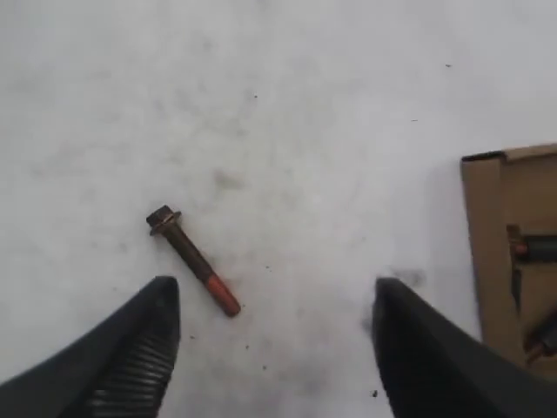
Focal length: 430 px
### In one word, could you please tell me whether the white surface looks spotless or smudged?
Smudged

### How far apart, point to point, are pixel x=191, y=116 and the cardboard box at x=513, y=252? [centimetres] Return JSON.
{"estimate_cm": 22.5}

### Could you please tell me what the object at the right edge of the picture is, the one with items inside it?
It is an open brown cardboard box.

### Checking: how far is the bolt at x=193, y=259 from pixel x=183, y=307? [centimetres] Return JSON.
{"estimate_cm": 3.1}

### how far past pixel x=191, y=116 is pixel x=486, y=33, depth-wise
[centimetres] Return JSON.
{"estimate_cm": 4.2}

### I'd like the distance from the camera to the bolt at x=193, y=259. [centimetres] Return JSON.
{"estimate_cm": 24.2}

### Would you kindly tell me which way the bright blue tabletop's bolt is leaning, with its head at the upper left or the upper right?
The surface is actually whitish rather than bright blue, and the bolt lying on it has its head at the upper left.

